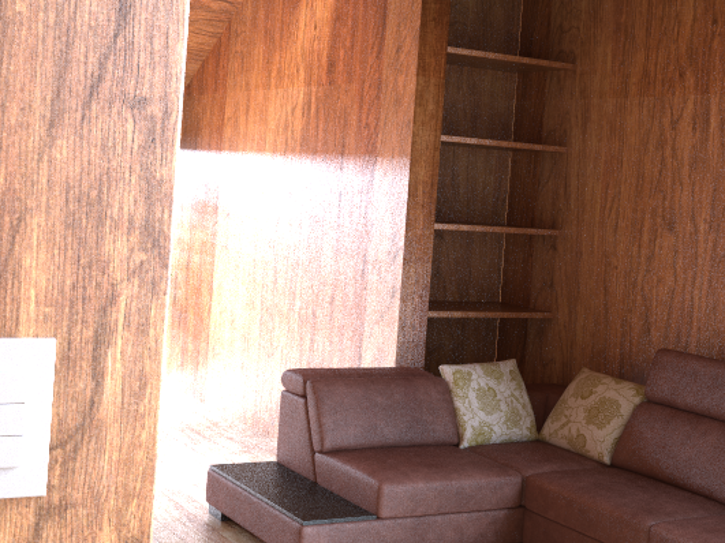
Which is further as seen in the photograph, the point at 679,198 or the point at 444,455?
the point at 679,198

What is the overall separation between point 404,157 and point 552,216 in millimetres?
868

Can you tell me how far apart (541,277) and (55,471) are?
15.8 ft

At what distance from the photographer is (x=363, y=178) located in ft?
17.8

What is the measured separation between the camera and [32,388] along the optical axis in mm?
951

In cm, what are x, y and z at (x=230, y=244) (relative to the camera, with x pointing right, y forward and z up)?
(-73, 664, 15)

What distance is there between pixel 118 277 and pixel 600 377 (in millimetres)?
4109

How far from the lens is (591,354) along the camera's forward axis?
5348 millimetres

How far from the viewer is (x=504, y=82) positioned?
5.81 metres

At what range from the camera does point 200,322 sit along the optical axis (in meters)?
6.96

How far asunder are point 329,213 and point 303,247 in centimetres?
30

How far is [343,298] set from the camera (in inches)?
218

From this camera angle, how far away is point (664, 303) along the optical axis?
498cm

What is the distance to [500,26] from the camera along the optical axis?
5.76m

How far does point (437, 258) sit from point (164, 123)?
4.75 meters

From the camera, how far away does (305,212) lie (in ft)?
19.3

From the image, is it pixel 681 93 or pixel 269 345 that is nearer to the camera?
pixel 681 93

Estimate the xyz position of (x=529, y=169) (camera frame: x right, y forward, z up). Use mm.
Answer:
(789, 5746, 483)

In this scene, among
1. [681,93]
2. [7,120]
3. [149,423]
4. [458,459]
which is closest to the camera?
[7,120]

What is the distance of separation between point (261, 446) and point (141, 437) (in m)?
4.96

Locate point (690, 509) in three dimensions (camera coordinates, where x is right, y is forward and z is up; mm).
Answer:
(1081, 4080, -784)

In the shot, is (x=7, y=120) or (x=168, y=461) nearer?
(x=7, y=120)

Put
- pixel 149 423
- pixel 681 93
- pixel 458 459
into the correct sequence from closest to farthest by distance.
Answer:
pixel 149 423
pixel 458 459
pixel 681 93
